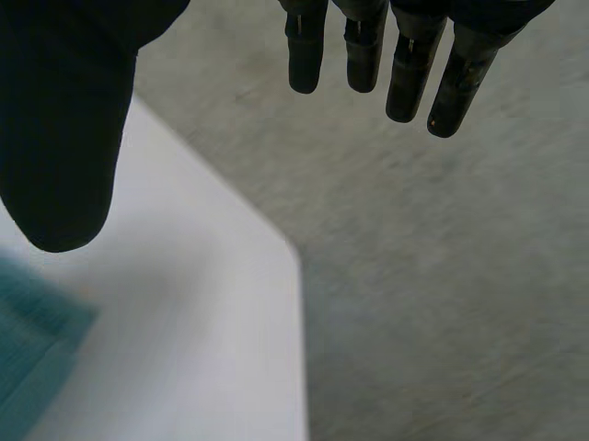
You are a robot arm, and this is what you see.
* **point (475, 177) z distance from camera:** 55.2 cm
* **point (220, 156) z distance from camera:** 55.7 cm
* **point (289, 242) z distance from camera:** 61.1 cm
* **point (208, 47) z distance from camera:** 49.5 cm
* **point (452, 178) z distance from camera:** 55.6 cm
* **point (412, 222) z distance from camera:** 58.8 cm
